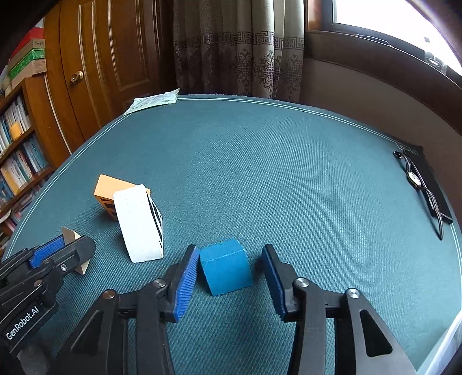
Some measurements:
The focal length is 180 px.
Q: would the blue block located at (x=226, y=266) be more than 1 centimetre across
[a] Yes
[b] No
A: [a] Yes
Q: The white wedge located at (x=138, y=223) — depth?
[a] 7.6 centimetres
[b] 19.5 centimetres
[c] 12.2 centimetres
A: [c] 12.2 centimetres
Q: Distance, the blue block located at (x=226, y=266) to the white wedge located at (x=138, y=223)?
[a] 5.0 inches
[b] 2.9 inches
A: [b] 2.9 inches
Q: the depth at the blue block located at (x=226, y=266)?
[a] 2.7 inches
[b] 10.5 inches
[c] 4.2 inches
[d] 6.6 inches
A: [c] 4.2 inches
